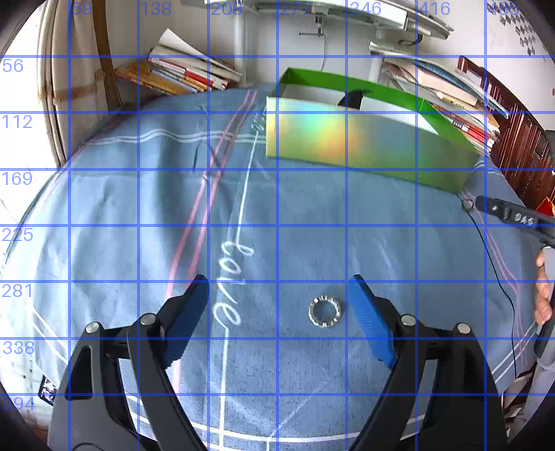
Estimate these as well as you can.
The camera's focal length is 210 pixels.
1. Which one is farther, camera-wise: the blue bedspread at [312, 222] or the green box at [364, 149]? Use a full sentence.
Comparing the blue bedspread at [312, 222] with the green box at [364, 149], the object at greater depth is the green box.
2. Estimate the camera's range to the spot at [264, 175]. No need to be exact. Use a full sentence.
Along the camera's viewing axis, the spot at [264, 175] is 220 millimetres out.
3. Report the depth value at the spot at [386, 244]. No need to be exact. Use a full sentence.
The spot at [386, 244] appears at a camera distance of 169 millimetres.
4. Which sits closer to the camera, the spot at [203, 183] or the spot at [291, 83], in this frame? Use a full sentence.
Between the spot at [203, 183] and the spot at [291, 83], the one more in the foreground is the spot at [203, 183].
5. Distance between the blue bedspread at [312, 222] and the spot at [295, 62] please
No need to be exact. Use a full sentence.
distance from the blue bedspread at [312, 222] to the spot at [295, 62] is roughly 516 millimetres
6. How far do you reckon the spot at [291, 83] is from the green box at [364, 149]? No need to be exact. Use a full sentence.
The direct distance between the spot at [291, 83] and the green box at [364, 149] works out to 220 millimetres.
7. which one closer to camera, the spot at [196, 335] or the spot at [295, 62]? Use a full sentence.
Looking at the spot at [196, 335] and the spot at [295, 62], what sits nearer the lens is the spot at [196, 335].
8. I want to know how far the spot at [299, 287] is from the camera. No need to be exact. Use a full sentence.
The z-distance from the camera to the spot at [299, 287] is 145 millimetres.
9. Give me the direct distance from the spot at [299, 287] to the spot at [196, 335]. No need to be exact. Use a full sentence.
The distance separating the spot at [299, 287] and the spot at [196, 335] is roughly 79 millimetres.
